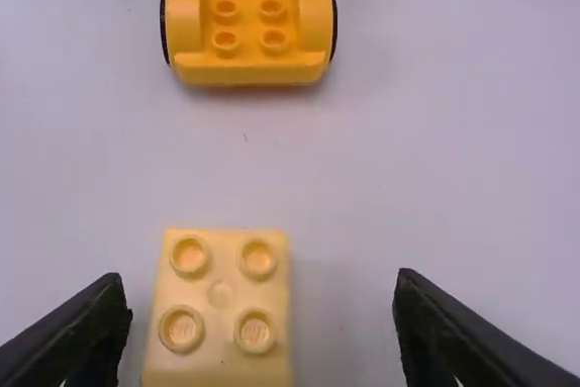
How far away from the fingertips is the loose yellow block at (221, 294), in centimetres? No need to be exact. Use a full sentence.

The loose yellow block at (221, 294) lies roughly 1 cm from the fingertips.

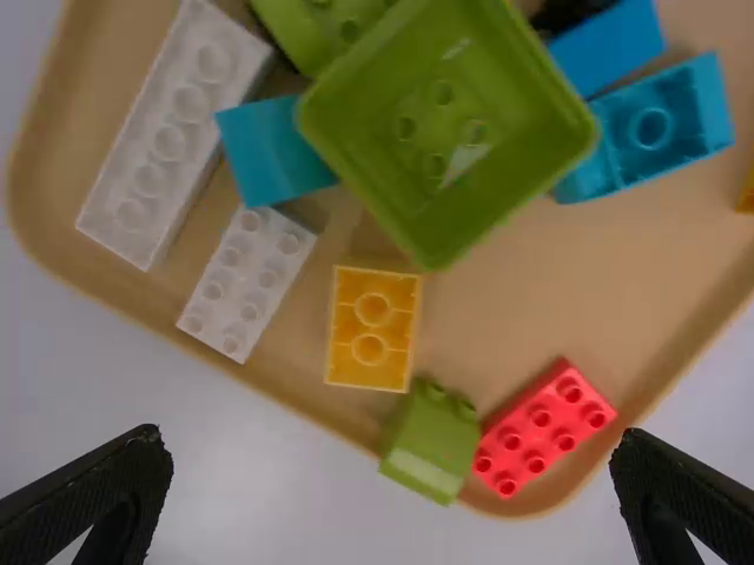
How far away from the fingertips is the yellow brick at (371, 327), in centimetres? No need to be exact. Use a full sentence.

The yellow brick at (371, 327) lies roughly 8 cm from the fingertips.

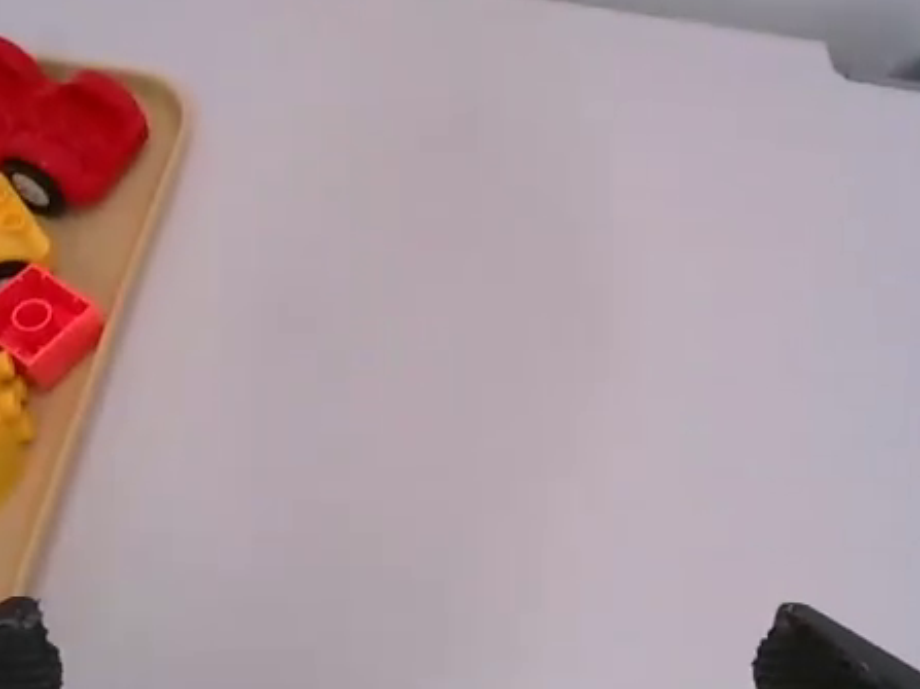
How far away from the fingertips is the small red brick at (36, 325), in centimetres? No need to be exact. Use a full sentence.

The small red brick at (36, 325) lies roughly 24 cm from the fingertips.

